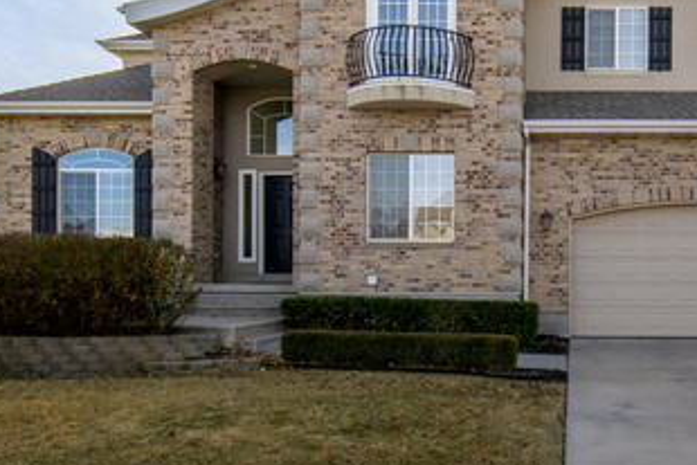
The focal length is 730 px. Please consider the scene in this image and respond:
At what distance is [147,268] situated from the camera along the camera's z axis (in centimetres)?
1079

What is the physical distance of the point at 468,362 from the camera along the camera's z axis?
9.95 meters

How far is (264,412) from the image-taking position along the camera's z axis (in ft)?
25.7

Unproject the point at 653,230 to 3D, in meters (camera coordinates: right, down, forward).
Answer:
(5.49, -0.03, 12.38)

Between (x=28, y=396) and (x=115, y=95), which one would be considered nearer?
(x=28, y=396)

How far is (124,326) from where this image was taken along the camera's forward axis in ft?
36.5

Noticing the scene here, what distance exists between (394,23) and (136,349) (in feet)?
22.3

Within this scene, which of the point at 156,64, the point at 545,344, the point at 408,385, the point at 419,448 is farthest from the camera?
the point at 156,64

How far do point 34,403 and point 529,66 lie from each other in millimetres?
10108

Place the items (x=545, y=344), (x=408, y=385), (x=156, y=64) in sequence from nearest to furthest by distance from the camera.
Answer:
(x=408, y=385) < (x=545, y=344) < (x=156, y=64)

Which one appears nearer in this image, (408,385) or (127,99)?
(408,385)

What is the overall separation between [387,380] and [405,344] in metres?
1.04

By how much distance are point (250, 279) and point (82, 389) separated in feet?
20.3

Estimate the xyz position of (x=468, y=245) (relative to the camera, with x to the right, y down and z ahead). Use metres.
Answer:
(2.12, 0.23, 12.58)

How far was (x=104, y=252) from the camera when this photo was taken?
10668mm

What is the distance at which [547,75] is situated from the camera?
13986 mm

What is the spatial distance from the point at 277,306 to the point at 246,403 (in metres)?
5.20

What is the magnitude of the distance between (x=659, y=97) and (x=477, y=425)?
349 inches

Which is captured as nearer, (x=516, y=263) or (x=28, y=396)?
(x=28, y=396)

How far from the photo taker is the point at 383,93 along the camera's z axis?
12382mm

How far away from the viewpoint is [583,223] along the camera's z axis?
12681 millimetres

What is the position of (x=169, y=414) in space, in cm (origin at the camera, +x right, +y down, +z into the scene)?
(-173, 183, 792)

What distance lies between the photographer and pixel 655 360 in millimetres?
10283
